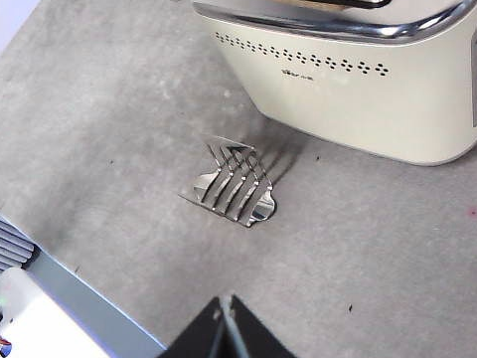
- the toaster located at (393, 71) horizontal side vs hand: Right.
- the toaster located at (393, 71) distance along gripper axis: 8.5in.
